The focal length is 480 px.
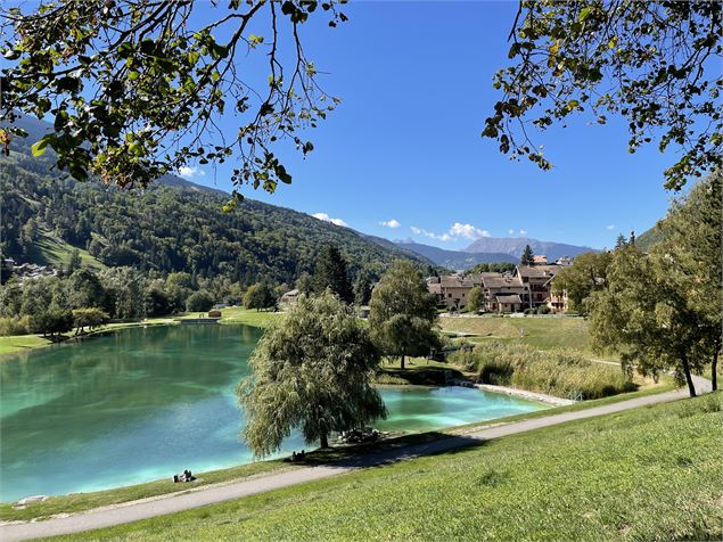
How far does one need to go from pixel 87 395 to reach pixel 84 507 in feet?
95.6

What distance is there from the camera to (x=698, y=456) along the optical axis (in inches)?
314

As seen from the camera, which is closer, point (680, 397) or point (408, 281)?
point (680, 397)

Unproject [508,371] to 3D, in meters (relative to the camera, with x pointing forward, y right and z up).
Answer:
(45.31, 13.79, -9.46)

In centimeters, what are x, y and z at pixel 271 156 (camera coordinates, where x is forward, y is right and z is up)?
(525, -98, 124)

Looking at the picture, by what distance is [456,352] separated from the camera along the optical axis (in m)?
53.8

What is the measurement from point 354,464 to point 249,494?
545cm

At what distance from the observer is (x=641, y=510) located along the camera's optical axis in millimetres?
5832

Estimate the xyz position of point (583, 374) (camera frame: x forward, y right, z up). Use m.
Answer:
(39.88, 18.34, -8.51)

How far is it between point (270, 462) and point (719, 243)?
21.2 m

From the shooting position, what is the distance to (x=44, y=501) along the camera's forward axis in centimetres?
1914

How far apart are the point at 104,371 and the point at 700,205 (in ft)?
191

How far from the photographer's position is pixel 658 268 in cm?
2448

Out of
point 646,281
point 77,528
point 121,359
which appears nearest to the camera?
point 77,528

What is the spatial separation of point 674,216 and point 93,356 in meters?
71.1

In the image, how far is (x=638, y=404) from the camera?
27.3 metres

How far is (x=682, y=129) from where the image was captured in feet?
23.5

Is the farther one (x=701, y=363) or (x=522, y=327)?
(x=522, y=327)

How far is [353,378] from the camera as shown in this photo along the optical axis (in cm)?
2545

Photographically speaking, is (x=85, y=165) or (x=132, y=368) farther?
(x=132, y=368)

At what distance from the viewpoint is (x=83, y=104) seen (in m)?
3.62

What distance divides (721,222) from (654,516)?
632 inches

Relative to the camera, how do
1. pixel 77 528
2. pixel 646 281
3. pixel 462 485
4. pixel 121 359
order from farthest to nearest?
pixel 121 359, pixel 646 281, pixel 77 528, pixel 462 485
